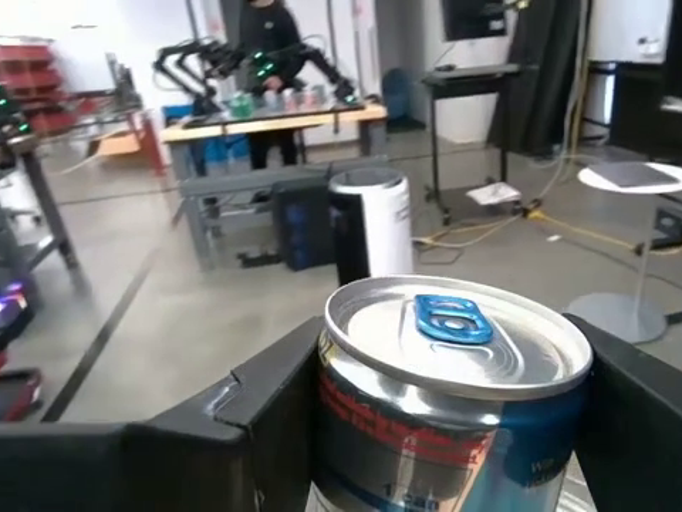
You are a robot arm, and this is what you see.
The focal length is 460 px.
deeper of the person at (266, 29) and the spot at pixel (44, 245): The spot at pixel (44, 245).
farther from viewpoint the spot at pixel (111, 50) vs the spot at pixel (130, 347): The spot at pixel (111, 50).
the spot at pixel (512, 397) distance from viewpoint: 0.07 m.
